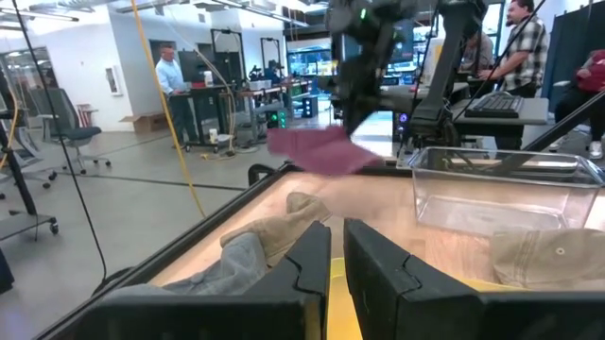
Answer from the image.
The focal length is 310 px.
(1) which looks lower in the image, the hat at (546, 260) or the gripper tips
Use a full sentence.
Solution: In the image, the hat at (546, 260) appears lower than the gripper tips.
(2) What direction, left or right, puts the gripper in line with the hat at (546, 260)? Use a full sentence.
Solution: Horizontally, the hat at (546, 260) is offset from the gripper to the right.
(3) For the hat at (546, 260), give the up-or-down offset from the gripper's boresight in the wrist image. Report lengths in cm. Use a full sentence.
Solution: To line the gripper up with the hat at (546, 260) in its own frame, it must move 15.8 centimeters down.
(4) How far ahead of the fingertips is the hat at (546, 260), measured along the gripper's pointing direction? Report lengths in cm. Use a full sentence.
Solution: In the gripper's forward direction, the gap from the tips to the hat at (546, 260) measures 19.9 centimeters.
